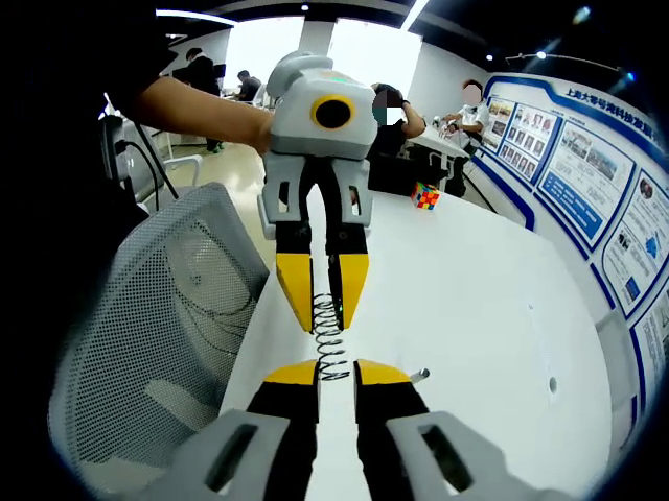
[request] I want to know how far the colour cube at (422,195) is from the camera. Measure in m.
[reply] 0.559 m.
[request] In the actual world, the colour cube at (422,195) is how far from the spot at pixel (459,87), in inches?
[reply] 179.9 in.
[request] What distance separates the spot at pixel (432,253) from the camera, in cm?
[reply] 44.6 cm.
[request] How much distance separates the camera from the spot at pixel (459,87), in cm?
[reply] 289.5 cm.
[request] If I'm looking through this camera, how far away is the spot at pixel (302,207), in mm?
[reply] 148 mm.
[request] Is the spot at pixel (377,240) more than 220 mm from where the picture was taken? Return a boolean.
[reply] True
